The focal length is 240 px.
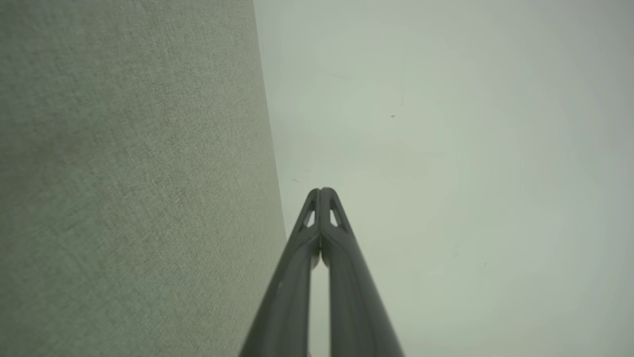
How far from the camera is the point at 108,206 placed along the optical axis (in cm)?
13.8

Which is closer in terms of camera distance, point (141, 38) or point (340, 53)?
point (141, 38)

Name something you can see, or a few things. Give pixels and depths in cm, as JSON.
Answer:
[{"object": "grey fabric", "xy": [123, 199], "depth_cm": 14.7}]

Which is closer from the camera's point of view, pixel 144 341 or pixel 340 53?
pixel 144 341

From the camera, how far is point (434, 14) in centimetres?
41.6

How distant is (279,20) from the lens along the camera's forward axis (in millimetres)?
453

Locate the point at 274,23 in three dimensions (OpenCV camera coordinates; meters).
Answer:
(-0.084, -0.322, 0.457)

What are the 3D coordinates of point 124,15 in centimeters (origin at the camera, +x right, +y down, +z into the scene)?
(-12.4, -11.2, 14.5)

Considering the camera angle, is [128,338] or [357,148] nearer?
[128,338]

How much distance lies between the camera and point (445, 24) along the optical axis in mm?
416

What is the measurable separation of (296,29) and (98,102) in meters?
0.424

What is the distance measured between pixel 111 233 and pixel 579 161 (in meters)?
0.751

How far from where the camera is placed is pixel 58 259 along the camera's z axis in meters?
0.112

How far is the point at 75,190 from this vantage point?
119mm

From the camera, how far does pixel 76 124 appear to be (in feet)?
0.390

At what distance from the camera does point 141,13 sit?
15.8 cm

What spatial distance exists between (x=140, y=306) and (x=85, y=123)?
123 millimetres

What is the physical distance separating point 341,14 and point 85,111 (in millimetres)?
457
